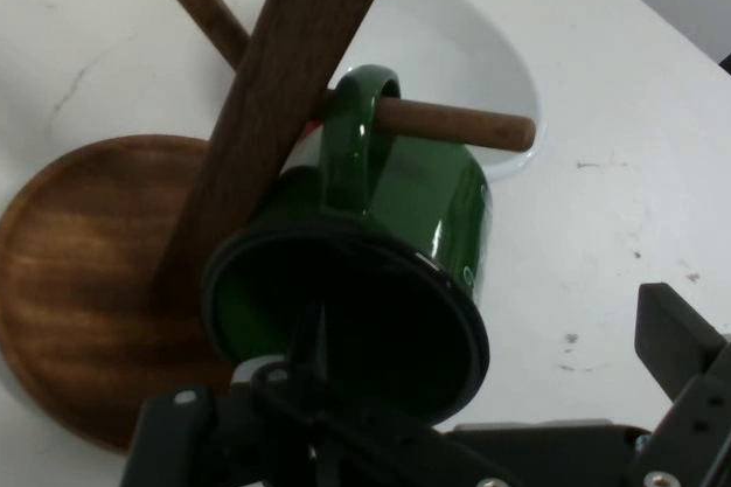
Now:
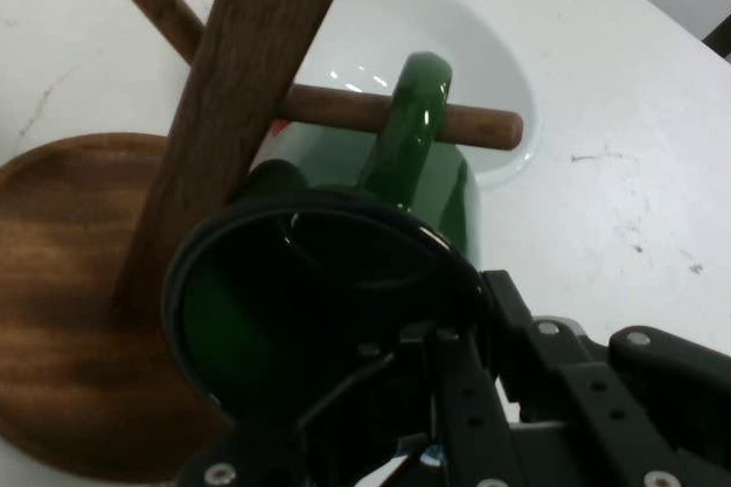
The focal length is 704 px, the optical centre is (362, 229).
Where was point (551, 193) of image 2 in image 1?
[557, 199]
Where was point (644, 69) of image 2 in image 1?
[648, 83]
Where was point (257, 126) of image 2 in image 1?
[293, 125]
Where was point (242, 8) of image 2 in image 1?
[286, 22]
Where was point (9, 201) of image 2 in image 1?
[56, 195]
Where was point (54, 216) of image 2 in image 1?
[96, 210]
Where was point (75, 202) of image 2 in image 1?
[115, 197]
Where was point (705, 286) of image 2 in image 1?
[705, 292]
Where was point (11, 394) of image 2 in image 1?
[56, 371]
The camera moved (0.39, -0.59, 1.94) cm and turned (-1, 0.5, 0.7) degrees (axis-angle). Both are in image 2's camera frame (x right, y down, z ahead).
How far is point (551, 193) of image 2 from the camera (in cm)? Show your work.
Same point in image 1: (557, 199)
Lens distortion: small
Corrected for the turn = (557, 199) rotated by (1, -0.5, -0.7) degrees = (550, 184)
Parallax in y = 184 - 193 = -9 px, too small to triangulate
Depth by eye: about 42.3 cm
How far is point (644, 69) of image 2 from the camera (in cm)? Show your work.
Same point in image 1: (648, 83)
Lens distortion: small
Corrected for the turn = (648, 83) rotated by (1, -0.5, -0.7) degrees = (640, 67)
Parallax in x = 640 - 644 = -4 px, too small to triangulate
Depth by eye: about 55.6 cm
